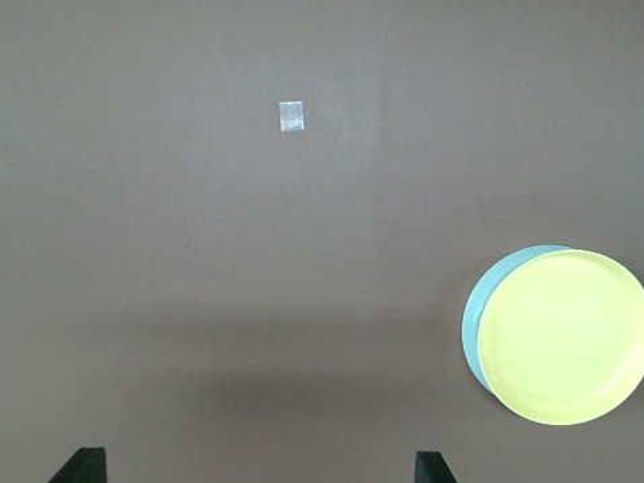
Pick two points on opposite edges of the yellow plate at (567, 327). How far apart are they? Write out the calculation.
Physical size: about 17.9 cm
Opposite edges: (566, 250), (566, 424)
Size in the image = 424 - 250 = 174 px
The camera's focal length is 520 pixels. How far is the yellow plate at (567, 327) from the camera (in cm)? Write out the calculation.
Distance = focal length * physical size / size in the image = 520 * 17.9 / 174 = 53.5 cm
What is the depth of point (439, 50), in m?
0.53
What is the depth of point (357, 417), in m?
0.58
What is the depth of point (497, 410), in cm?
58.4
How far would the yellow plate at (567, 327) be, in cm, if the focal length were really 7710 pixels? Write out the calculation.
Distance = focal length * physical size / size in the image = 7710 * 17.9 / 174 = 793.2 cm
